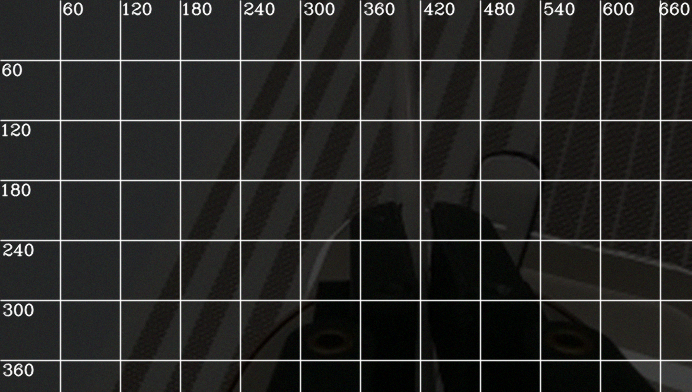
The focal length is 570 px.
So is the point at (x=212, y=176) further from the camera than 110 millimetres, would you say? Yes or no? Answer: Yes
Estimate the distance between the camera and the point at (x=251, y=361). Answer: About 152 millimetres
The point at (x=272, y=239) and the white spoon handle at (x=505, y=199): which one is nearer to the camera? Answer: The white spoon handle at (x=505, y=199)
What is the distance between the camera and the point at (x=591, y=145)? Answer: About 228 millimetres
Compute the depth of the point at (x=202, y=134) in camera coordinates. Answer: About 285 millimetres
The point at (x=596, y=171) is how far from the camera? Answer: About 223 millimetres
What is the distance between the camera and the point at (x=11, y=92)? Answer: About 338 millimetres
